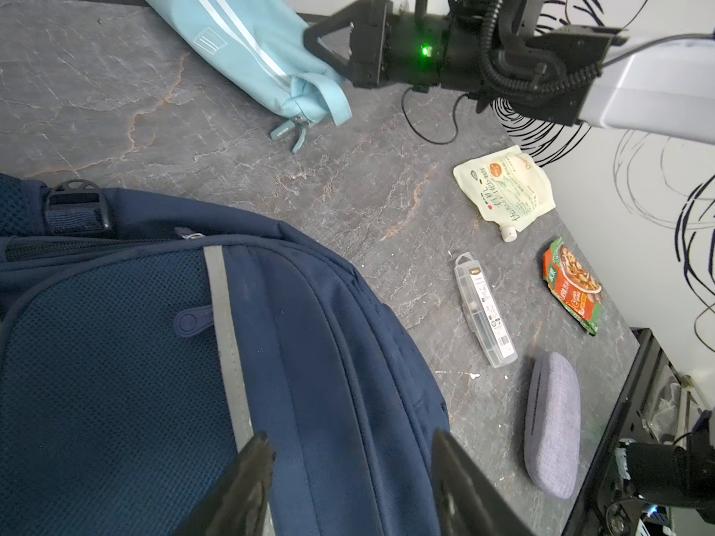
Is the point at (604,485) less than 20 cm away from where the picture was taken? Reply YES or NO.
NO
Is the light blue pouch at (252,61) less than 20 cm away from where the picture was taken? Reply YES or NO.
NO
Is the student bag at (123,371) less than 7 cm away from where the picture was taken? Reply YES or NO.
NO
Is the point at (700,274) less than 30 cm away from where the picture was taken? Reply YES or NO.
NO
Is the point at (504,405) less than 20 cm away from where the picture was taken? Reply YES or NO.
NO
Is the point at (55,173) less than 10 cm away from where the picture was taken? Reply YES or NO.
NO
